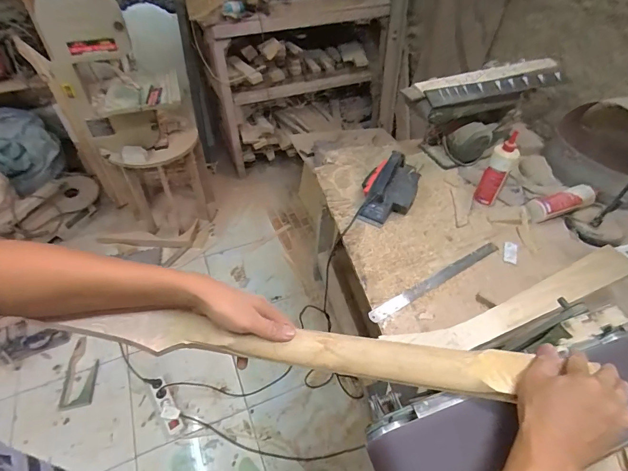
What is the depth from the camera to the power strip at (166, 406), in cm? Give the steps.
Opposite edges: (152, 379), (179, 433)
Real size parallel to the image plane ~ 22.8 cm
Size in the image = sqrt((179 - 152)**2 + (433 - 379)**2) = 60 px
Focal length ~ 350 px
Depth = focal length * real size / size in the image = 350 * 22.8 / 60 = 133.0 cm
